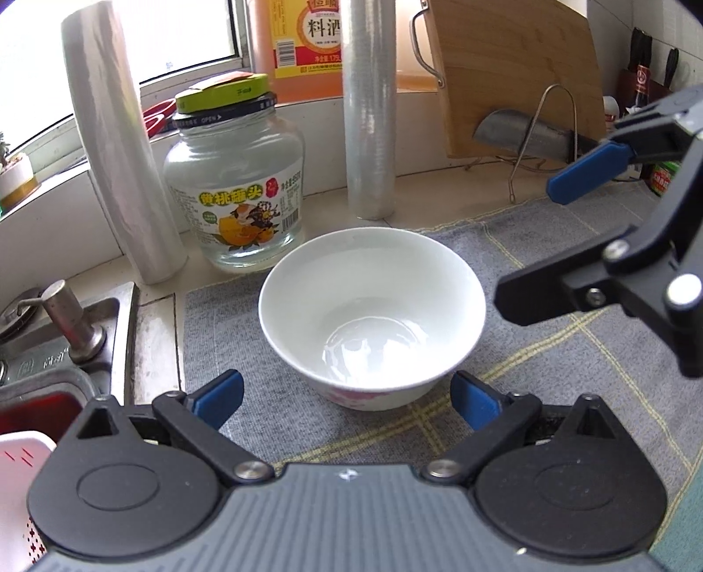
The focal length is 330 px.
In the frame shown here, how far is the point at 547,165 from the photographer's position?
387 millimetres

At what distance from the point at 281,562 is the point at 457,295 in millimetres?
155

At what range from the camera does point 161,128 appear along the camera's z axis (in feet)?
0.803

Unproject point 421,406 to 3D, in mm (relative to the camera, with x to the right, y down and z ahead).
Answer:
(40, 60, 168)

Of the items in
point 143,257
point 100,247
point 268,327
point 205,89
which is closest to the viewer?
point 268,327

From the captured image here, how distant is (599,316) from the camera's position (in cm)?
20.5

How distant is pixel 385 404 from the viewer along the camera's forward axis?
13.8cm

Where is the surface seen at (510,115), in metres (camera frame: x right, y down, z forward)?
(0.176, -0.194, 0.283)

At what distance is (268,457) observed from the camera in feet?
0.485

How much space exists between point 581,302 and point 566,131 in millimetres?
384

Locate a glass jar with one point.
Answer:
(235, 185)

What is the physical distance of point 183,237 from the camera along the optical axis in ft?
1.012

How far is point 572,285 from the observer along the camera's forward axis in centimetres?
7.7

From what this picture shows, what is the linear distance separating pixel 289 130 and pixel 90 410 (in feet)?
0.750

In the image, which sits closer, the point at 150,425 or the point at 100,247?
the point at 150,425

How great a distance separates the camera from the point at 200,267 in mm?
271

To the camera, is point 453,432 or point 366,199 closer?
point 453,432

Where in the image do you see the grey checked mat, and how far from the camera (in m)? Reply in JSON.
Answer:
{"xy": [549, 352], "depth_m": 0.185}

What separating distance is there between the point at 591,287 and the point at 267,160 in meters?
0.208

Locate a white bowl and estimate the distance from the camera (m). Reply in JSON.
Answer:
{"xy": [371, 315], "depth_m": 0.208}
